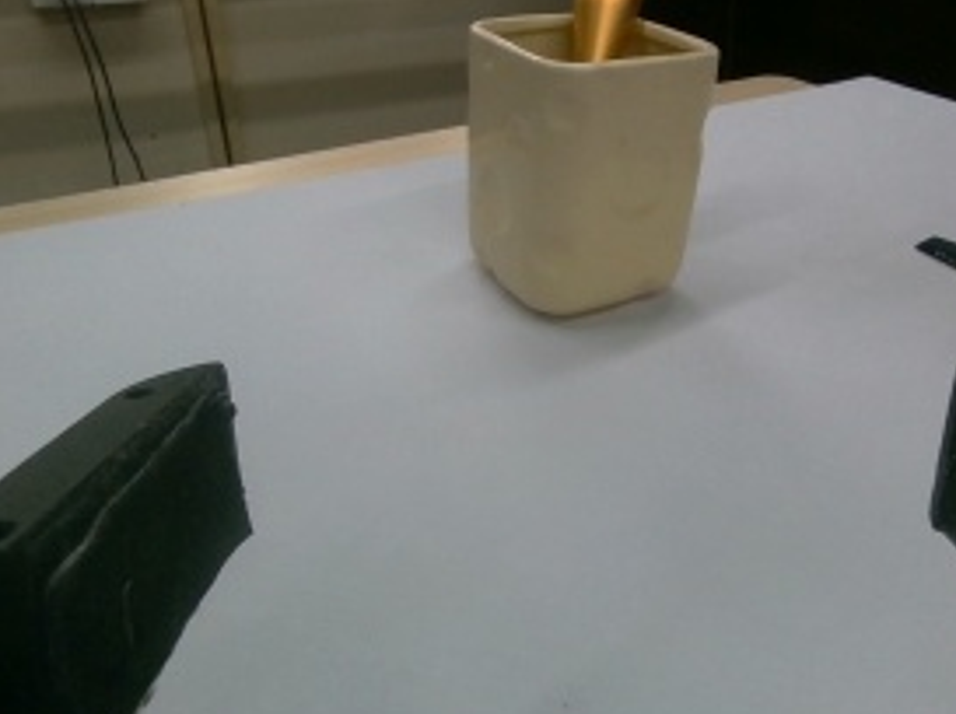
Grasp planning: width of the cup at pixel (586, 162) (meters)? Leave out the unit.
0.095
